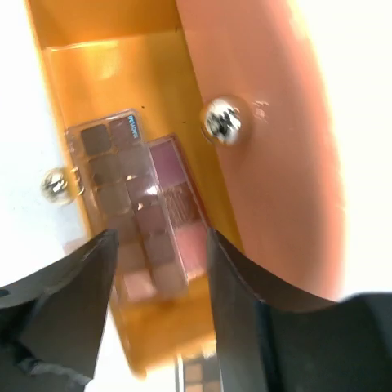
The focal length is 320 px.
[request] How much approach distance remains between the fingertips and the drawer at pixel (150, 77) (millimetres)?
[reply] 145 millimetres.
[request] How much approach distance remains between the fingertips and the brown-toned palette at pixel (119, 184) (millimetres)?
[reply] 68 millimetres.
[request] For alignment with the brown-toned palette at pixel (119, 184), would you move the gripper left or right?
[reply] Left.
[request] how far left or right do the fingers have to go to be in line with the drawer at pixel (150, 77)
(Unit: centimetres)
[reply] Left: 1.3 centimetres.
